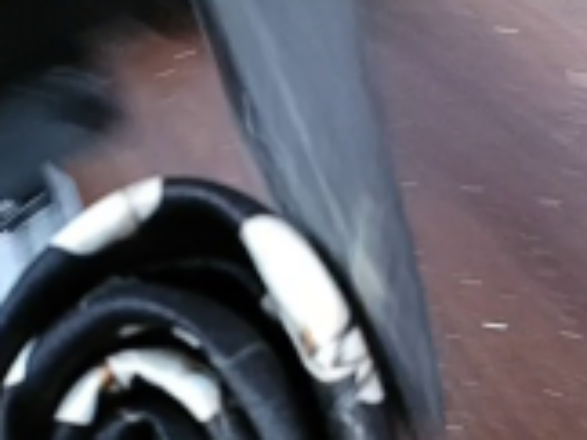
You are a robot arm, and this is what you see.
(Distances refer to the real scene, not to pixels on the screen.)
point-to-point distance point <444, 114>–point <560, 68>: 0.07m
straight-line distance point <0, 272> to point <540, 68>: 0.36m
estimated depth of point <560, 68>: 0.33m
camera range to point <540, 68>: 0.34m
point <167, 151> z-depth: 0.39m
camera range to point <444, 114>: 0.34m
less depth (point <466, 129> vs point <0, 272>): point <466, 129>
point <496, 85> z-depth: 0.34m
